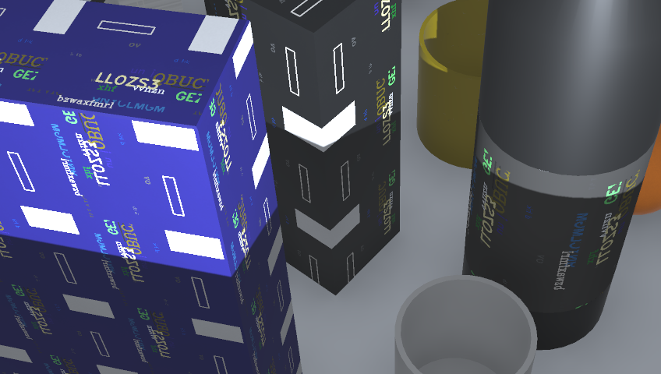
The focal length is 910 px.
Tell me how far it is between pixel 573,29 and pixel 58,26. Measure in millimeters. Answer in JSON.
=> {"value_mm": 201}
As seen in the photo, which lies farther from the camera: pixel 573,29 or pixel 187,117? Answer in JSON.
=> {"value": "pixel 573,29"}
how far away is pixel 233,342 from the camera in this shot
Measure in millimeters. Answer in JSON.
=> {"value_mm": 397}
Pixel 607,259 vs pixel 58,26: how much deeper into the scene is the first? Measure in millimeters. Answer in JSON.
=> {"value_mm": 152}
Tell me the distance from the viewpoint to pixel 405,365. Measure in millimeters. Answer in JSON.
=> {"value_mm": 445}
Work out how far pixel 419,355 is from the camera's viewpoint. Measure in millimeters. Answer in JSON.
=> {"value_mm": 520}
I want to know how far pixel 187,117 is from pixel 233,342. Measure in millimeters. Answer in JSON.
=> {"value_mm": 133}
